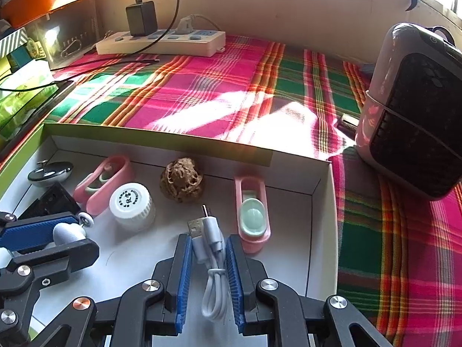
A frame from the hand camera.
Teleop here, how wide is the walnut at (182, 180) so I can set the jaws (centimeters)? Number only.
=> 2.7
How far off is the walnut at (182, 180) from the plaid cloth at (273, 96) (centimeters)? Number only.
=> 16.0
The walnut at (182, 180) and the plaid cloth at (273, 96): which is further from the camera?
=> plaid cloth
